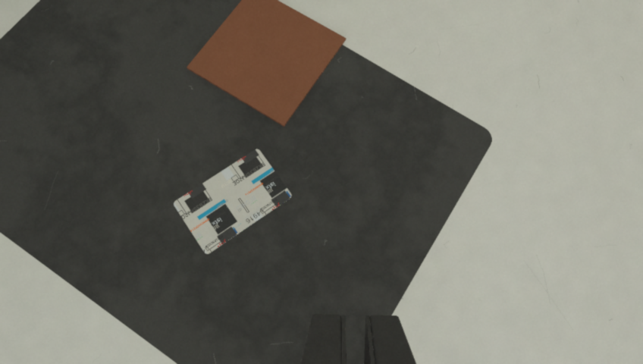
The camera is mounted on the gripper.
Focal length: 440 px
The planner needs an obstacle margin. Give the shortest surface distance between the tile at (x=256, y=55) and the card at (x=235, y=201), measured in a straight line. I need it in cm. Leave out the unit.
3.0
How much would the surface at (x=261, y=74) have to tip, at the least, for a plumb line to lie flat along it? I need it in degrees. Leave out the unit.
90
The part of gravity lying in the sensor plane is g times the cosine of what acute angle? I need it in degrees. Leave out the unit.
73
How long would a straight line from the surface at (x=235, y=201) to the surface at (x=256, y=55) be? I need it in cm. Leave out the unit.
14.0
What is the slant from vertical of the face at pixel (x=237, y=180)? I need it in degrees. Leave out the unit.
90
